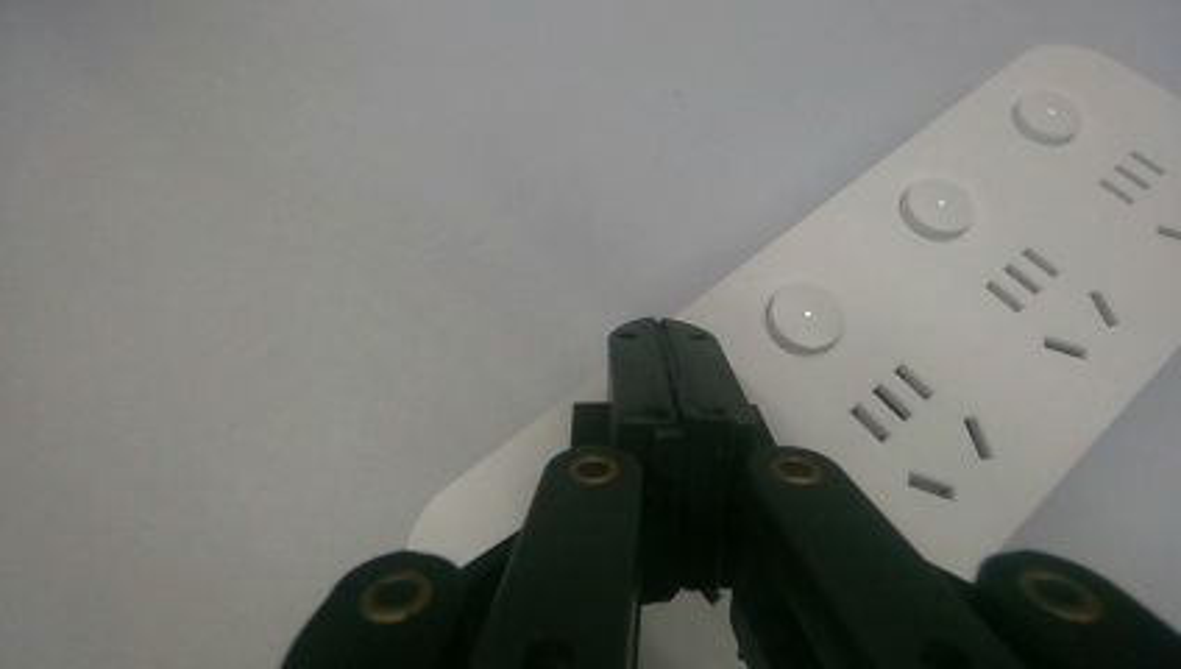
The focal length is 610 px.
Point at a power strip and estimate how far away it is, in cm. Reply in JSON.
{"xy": [945, 327], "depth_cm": 12.2}
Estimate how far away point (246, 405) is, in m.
0.141
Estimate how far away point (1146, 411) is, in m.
0.146
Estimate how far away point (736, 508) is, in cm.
7.4
